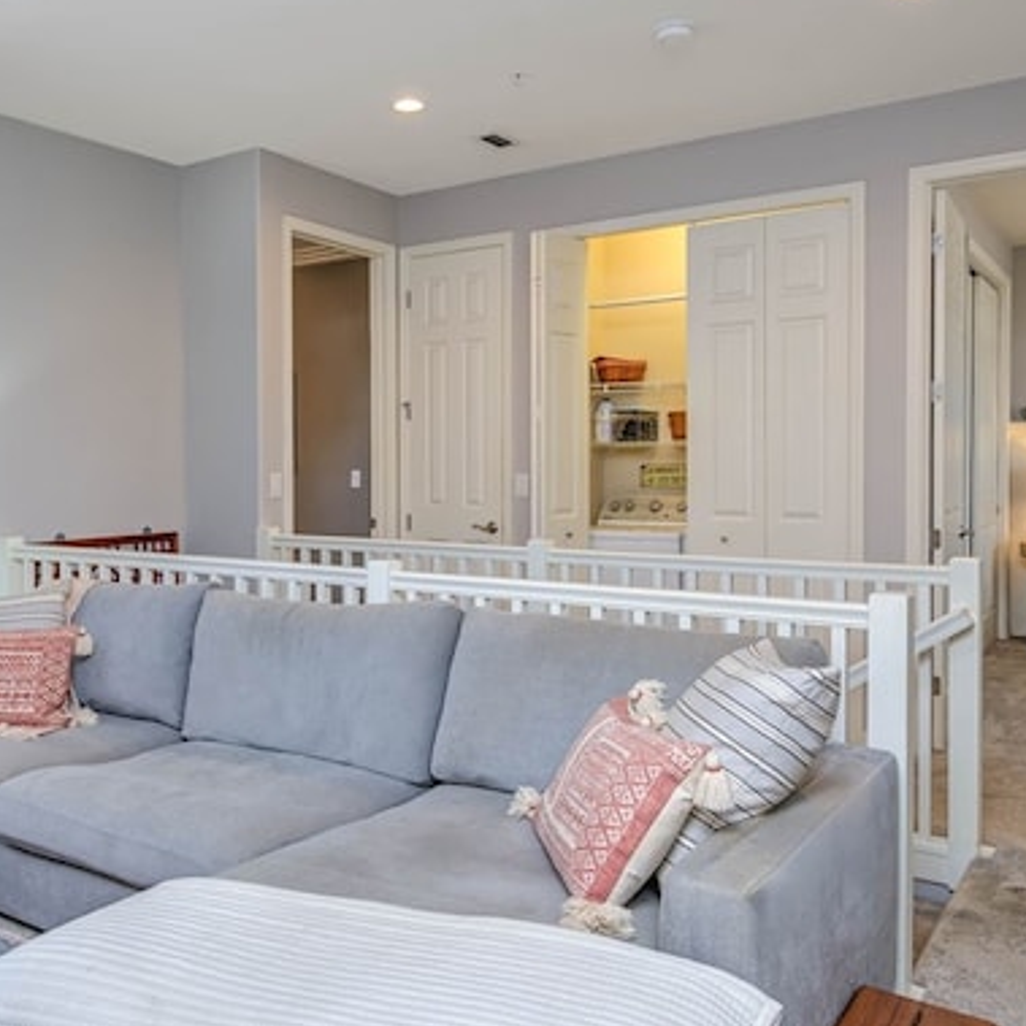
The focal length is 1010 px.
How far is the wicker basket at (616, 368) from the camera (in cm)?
611.7
